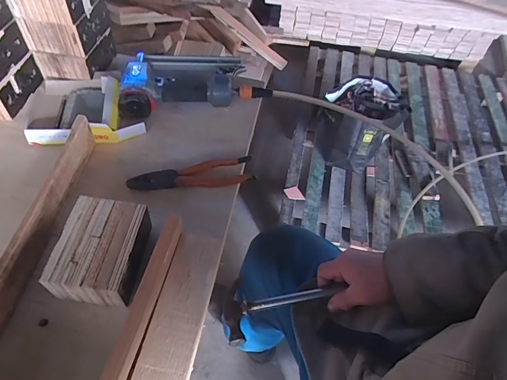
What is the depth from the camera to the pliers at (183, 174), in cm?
57.5
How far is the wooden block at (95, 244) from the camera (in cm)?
46.0
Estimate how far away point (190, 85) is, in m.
0.658
